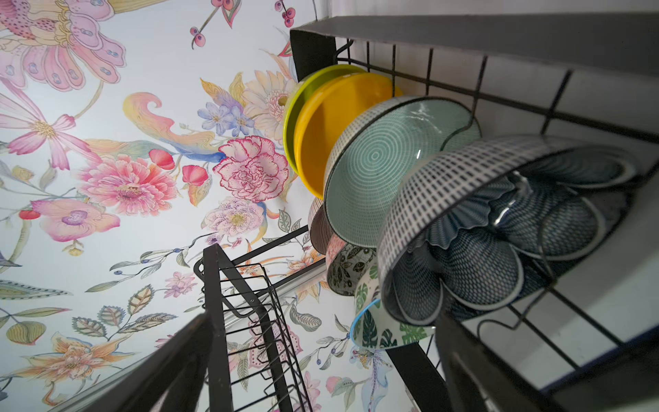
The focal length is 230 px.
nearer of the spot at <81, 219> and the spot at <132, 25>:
The spot at <132, 25>.
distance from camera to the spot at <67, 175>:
0.310 meters.
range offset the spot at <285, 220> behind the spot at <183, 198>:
0.161 meters.
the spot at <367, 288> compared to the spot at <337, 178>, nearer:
The spot at <337, 178>.
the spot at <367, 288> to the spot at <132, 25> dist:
0.357 meters.
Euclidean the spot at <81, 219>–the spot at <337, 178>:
0.433 meters.
